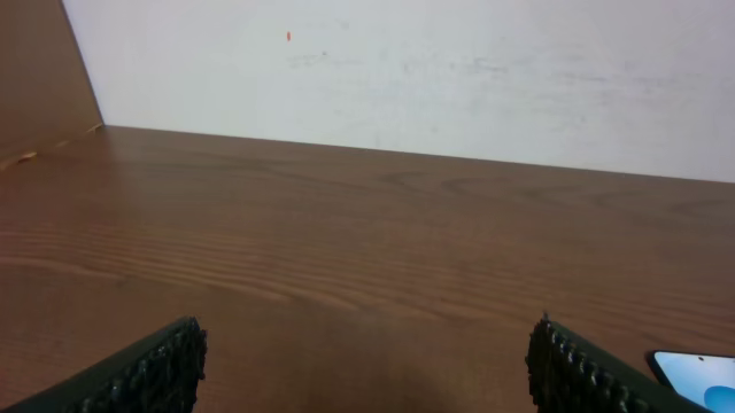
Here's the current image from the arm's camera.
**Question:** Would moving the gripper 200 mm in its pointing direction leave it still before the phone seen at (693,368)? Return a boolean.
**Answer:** False

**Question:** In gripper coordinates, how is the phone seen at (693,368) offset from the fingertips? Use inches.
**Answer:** Using the gripper's own axes, the move from the fingertips to the phone seen at (693,368) is 9.5 in right, 6.2 in down and 4.9 in forward.

